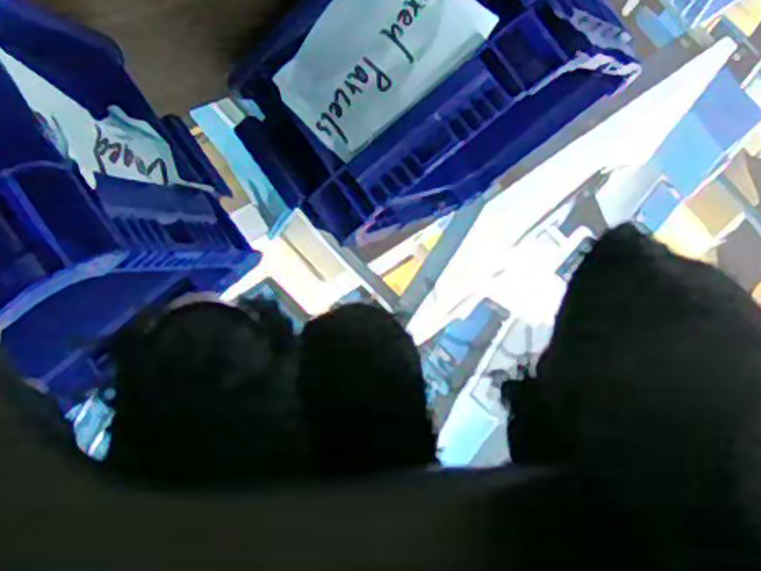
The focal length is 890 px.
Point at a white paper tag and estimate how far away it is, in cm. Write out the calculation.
Location: (405, 28)
Edges: (327, 6), (425, 93)
Apparent size = √((425 − 327)² + (93 − 6)²) = 131 px
Physical size ≈ 8.0 cm
Depth = focal length × physical size / apparent size = 890 × 8.0 / 131 = 54.4 cm
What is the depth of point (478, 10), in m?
0.51
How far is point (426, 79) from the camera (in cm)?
54.0
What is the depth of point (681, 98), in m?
1.02
